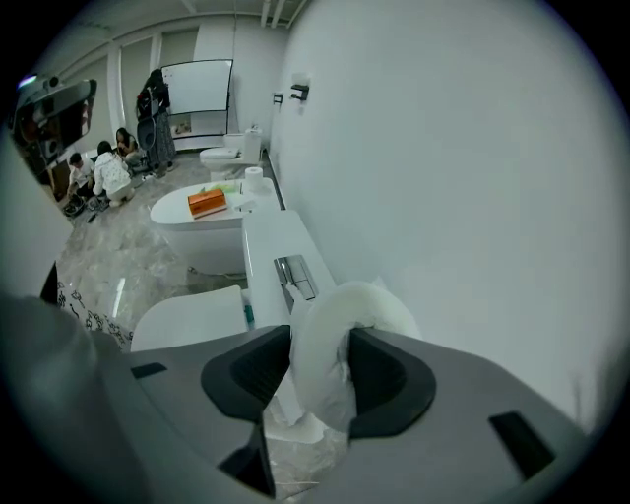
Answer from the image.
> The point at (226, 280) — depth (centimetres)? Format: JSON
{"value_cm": 81.7}
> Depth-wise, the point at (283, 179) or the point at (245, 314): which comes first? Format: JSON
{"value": "point at (245, 314)"}
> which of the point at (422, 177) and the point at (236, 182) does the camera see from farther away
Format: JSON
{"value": "point at (236, 182)"}
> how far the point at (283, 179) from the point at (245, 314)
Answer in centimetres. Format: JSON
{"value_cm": 139.5}
